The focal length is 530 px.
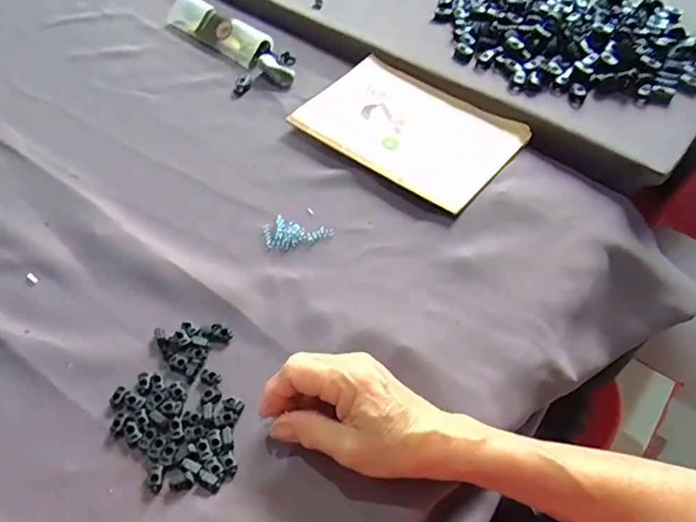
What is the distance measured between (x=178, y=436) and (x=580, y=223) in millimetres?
379

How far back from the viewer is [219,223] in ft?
1.58

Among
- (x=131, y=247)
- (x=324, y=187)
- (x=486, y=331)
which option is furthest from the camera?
(x=324, y=187)

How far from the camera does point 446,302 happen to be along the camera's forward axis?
1.403ft

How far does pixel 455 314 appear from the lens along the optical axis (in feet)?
1.38

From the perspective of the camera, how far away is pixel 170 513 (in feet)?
1.09

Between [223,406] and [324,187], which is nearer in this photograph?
[223,406]

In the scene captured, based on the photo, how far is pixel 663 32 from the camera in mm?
609

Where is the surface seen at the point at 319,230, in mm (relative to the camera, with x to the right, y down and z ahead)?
(-26, -27, 474)

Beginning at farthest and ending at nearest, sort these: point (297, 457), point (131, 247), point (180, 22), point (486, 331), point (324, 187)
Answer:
point (180, 22)
point (324, 187)
point (131, 247)
point (486, 331)
point (297, 457)

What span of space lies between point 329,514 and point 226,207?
0.28 metres

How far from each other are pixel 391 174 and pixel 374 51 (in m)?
0.19

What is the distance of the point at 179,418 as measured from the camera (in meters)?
0.37

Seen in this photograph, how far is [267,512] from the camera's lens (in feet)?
1.07

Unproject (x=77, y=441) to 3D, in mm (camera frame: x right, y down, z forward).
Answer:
(-186, 125, 364)

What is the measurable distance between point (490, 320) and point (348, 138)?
9.59 inches

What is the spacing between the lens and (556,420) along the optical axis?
2.491 ft

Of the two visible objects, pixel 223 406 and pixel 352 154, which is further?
pixel 352 154

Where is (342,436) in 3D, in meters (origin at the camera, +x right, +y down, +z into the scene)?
(-0.003, 0.107, 0.322)

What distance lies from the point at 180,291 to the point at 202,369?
0.244 feet

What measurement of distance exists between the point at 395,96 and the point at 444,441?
0.39 metres

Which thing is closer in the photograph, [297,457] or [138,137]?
[297,457]

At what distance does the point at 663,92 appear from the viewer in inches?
21.56
